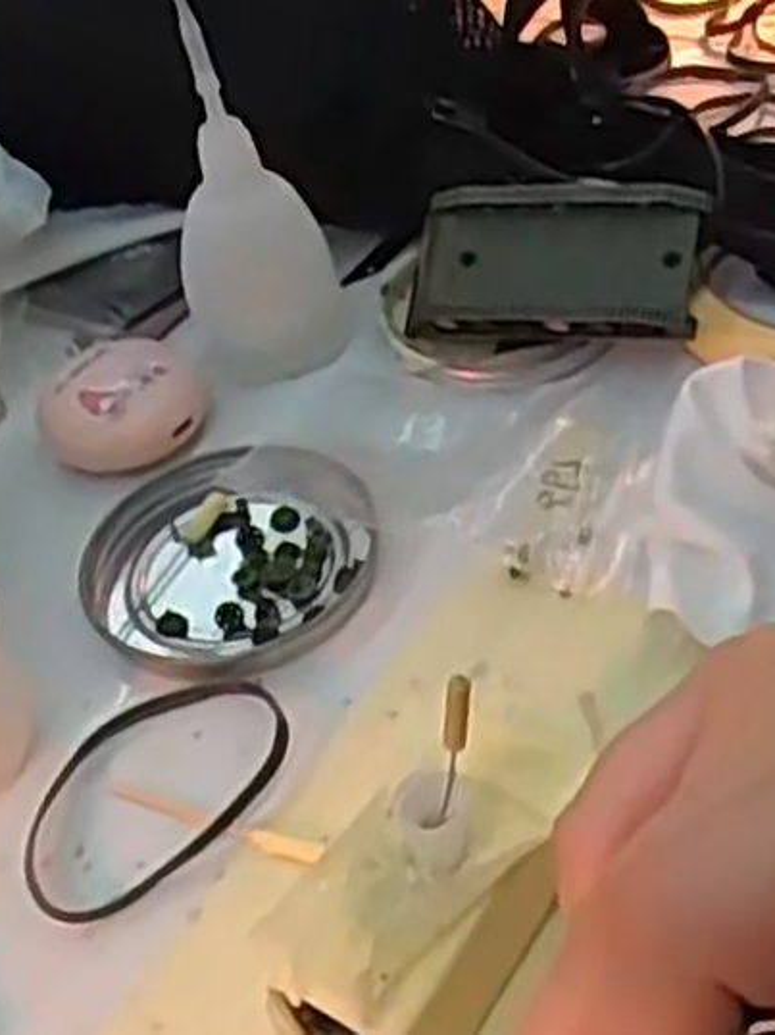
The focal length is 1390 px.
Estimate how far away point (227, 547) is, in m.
0.38
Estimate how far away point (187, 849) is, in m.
0.33
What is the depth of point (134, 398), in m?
0.41
